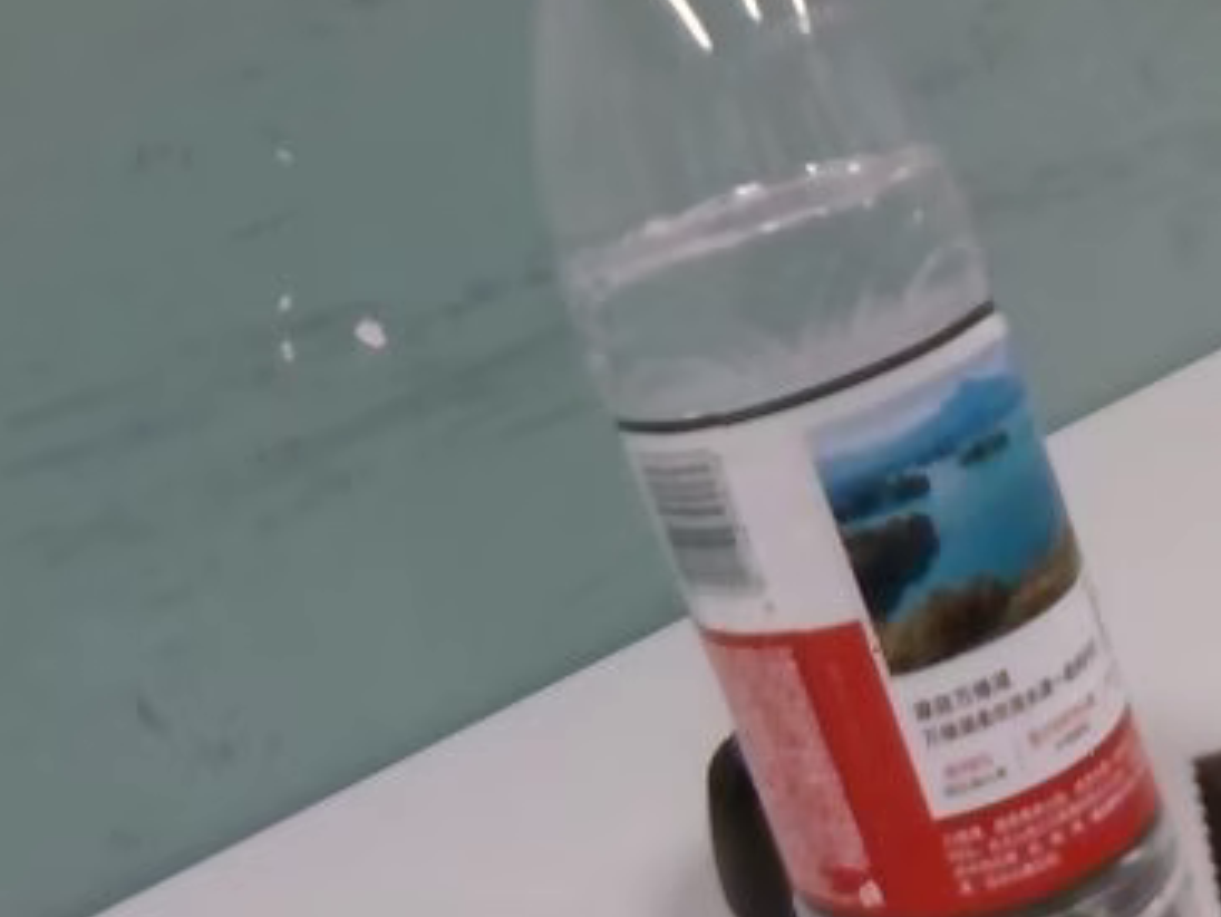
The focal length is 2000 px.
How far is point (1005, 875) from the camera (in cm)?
31.6
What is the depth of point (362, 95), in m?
0.59
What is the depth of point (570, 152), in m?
0.32
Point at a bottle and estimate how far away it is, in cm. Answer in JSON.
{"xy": [771, 262], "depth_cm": 29.9}
